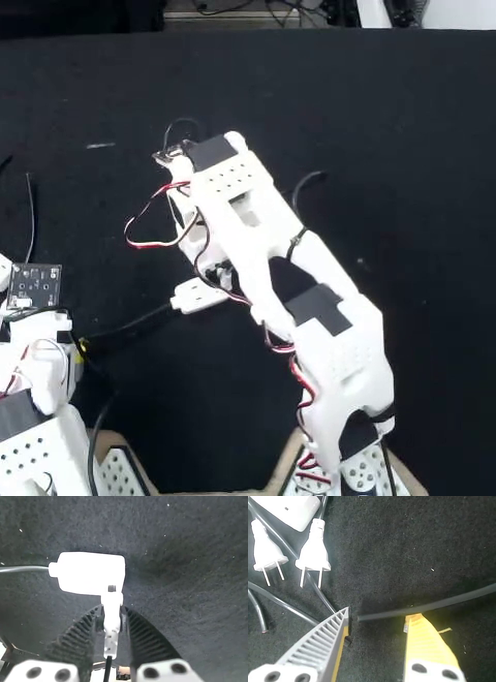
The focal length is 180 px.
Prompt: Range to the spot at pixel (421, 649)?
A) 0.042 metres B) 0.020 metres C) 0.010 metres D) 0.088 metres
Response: D

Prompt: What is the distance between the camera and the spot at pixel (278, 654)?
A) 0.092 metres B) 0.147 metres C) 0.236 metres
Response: B

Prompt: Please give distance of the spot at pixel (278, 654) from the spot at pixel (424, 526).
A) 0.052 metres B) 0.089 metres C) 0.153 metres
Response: C

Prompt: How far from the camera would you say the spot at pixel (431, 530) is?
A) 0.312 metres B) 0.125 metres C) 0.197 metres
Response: B

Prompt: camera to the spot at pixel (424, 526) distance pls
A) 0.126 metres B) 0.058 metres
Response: A

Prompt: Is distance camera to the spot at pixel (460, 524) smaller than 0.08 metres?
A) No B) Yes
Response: A

